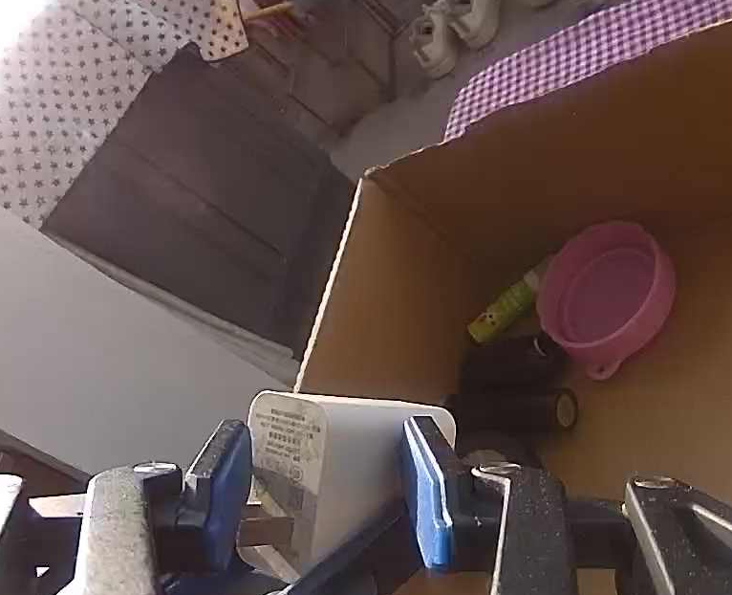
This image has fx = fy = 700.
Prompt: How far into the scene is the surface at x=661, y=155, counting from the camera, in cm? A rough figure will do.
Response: 29cm.

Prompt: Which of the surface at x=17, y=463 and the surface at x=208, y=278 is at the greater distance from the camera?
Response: The surface at x=208, y=278.

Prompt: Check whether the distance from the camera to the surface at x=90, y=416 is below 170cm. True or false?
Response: True.

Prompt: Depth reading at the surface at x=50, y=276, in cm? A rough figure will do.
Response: 92cm.

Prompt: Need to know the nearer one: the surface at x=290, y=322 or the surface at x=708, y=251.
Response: The surface at x=708, y=251.

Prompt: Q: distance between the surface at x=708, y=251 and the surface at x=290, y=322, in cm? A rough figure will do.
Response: 102cm.

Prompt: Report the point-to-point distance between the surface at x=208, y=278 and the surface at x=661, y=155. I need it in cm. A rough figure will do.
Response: 99cm.

